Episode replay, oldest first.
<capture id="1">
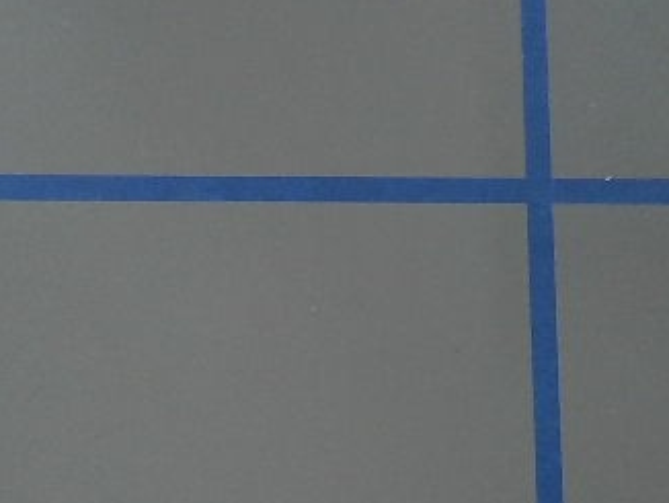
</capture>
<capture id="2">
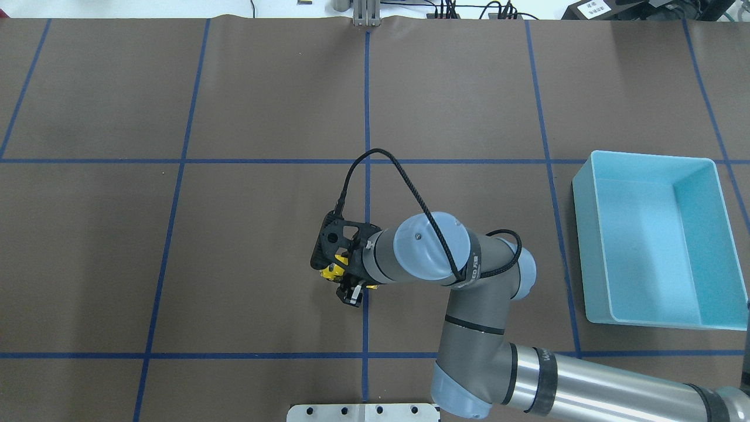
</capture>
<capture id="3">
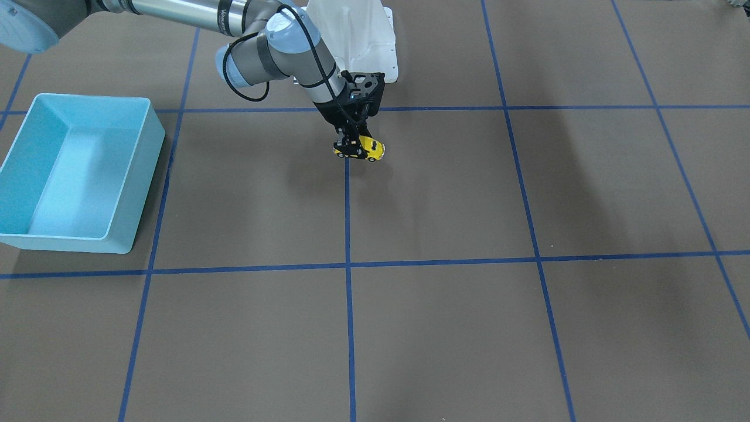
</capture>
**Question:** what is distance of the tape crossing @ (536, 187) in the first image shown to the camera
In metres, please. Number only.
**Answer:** 0.38

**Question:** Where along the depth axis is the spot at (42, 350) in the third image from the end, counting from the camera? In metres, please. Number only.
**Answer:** 0.35

